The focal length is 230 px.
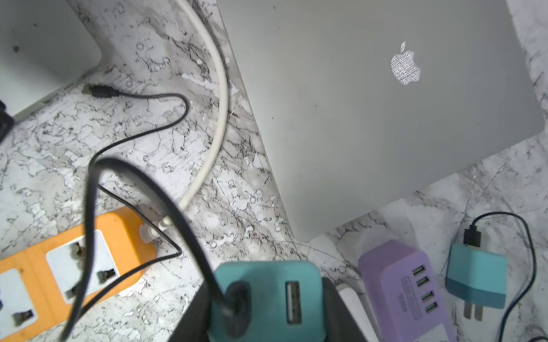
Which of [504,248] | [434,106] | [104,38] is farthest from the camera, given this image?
[504,248]

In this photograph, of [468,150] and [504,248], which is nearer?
[468,150]

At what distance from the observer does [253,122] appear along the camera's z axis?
0.203 meters

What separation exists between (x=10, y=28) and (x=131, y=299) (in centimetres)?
20.9

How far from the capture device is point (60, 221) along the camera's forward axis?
0.559ft

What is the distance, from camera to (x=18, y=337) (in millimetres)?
137

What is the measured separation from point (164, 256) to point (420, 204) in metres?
0.244

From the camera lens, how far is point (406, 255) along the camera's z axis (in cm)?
20.2

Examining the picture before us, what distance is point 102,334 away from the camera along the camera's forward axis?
0.573 ft

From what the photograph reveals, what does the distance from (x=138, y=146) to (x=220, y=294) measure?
160mm

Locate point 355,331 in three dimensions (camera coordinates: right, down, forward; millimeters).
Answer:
(24, 45, 71)

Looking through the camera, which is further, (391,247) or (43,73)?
(391,247)

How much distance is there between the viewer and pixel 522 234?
0.276 m

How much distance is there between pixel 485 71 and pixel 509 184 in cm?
12.3

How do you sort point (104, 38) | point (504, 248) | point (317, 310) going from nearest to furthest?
point (317, 310)
point (104, 38)
point (504, 248)

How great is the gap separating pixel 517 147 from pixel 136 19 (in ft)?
1.369

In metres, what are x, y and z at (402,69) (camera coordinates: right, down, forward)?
(0.129, -0.096, 0.232)

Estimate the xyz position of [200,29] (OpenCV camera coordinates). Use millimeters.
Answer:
(-62, -111, 188)

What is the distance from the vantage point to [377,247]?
0.226 metres

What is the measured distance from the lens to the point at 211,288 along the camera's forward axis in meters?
0.070

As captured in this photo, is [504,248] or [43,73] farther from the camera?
[504,248]

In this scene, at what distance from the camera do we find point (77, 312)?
0.143 m

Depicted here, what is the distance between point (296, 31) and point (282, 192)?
0.135 meters
